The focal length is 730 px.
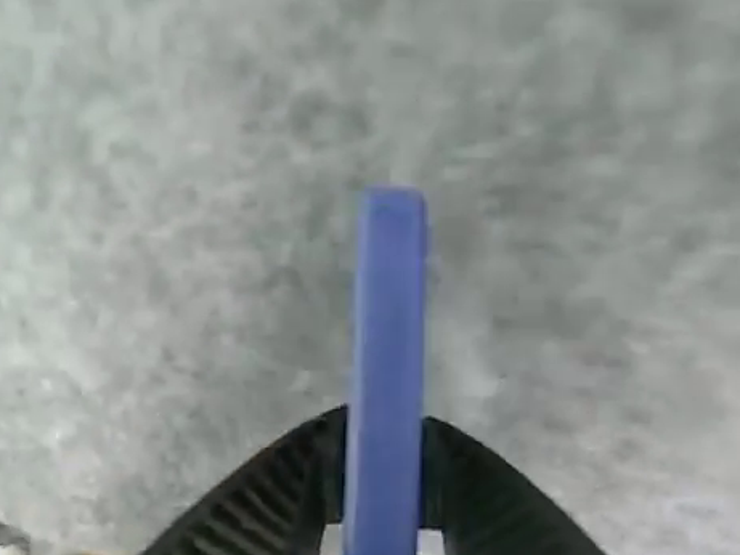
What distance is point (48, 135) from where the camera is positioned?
0.424 feet

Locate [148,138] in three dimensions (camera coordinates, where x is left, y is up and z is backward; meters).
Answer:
(0.037, 0.023, -0.126)

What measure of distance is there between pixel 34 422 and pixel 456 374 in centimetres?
9.9

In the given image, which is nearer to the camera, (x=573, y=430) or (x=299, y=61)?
(x=299, y=61)

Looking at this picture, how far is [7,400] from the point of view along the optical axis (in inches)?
6.60

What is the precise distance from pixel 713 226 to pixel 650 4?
0.119 ft

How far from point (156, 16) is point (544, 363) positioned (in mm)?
87

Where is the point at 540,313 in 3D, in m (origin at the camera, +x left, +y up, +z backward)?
(-0.030, -0.006, -0.128)

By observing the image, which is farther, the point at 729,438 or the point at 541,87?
the point at 729,438

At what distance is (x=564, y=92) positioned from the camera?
10.7 centimetres

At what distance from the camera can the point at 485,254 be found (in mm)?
124

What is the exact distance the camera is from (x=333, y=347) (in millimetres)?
142

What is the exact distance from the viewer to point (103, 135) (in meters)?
0.127

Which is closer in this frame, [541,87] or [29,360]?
[541,87]

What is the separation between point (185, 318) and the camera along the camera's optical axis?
145 mm

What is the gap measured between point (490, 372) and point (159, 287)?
65mm

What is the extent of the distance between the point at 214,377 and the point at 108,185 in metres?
0.044

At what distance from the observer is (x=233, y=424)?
158 mm

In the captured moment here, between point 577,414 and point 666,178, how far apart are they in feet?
0.166

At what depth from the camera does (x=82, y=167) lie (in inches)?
5.17

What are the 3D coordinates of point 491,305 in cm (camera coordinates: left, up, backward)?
(-2.2, -0.5, -13.0)
